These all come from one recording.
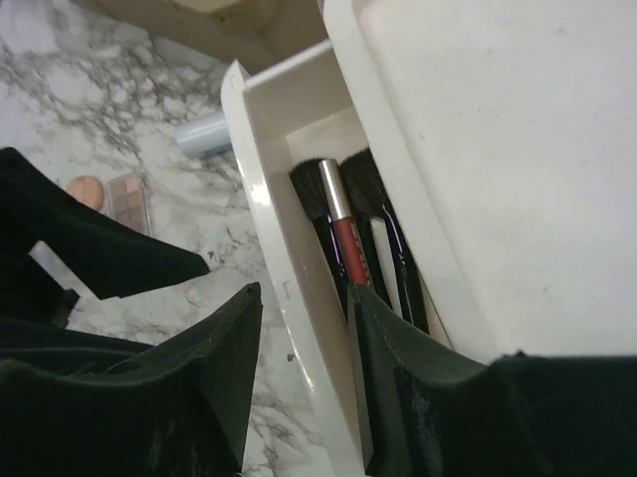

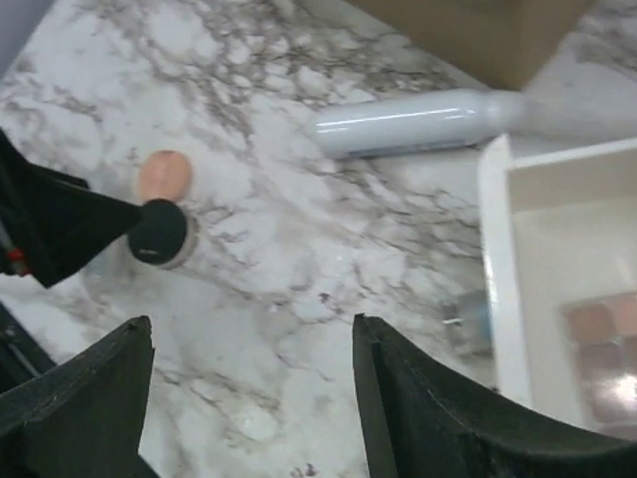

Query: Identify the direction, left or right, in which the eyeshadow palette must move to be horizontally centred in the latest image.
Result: left
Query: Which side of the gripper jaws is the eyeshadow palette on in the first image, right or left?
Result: left
